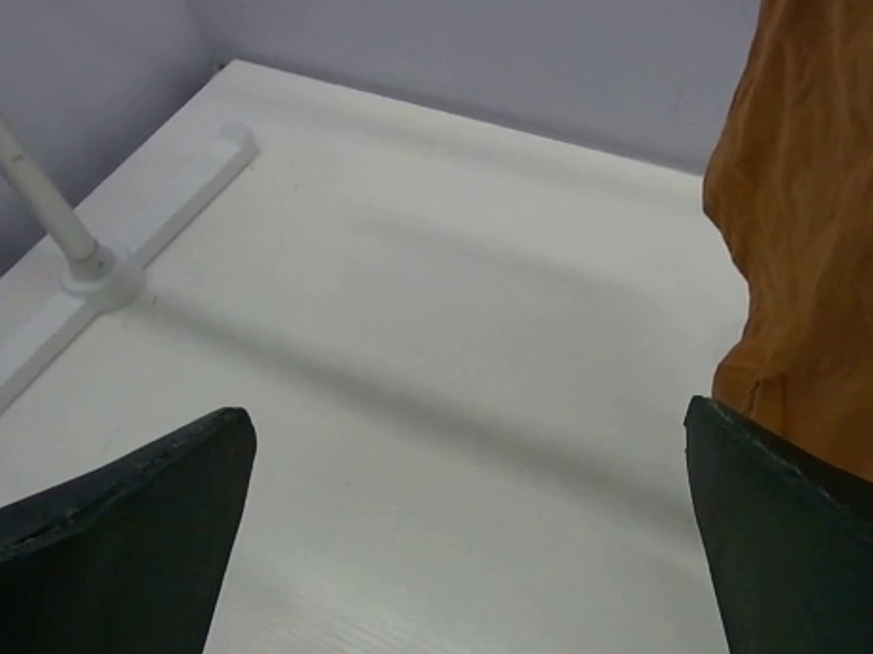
The left/right displacement of the orange-brown garment at [858, 371] relative to the tool tip is 0.14 meters to the right.
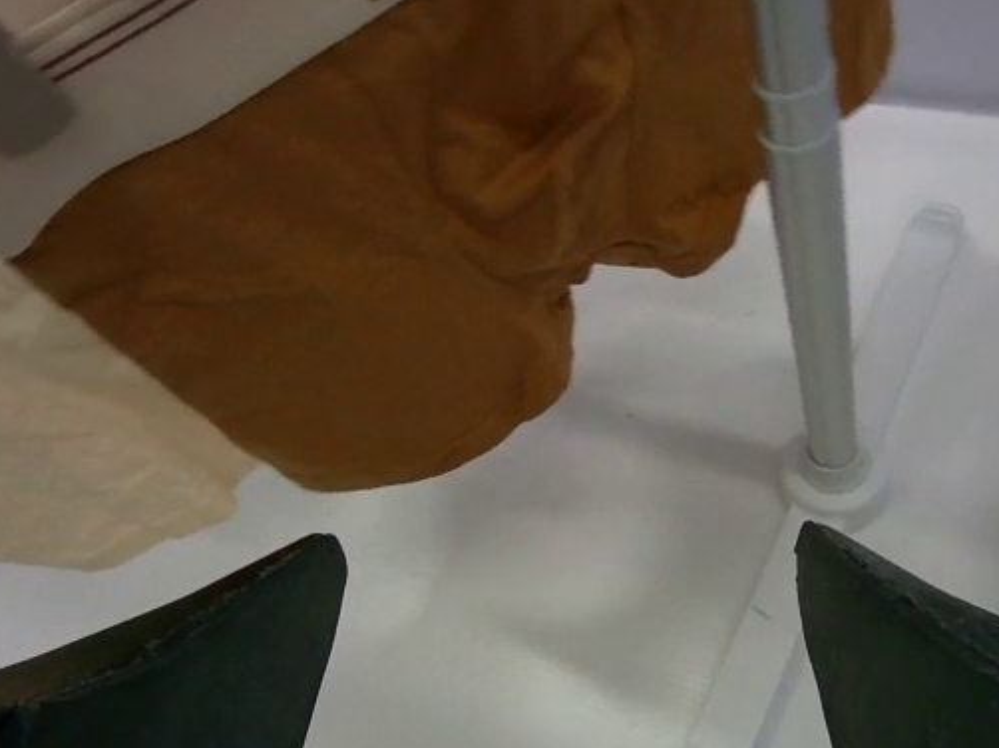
The left/right displacement of the orange-brown cloth at [341, 267] relative to the tool tip is 0.08 meters to the left.
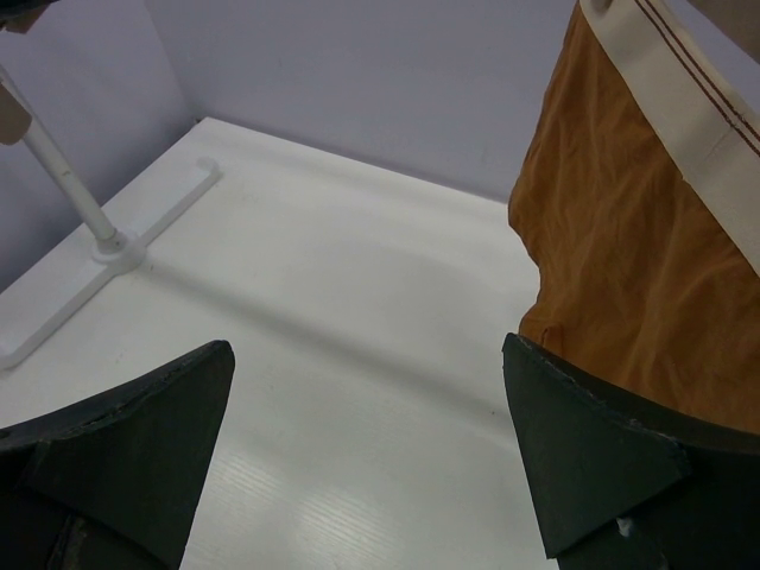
The left/right displacement of the orange-brown garment at [602, 225] relative to the tool tip is 0.13 meters to the right.
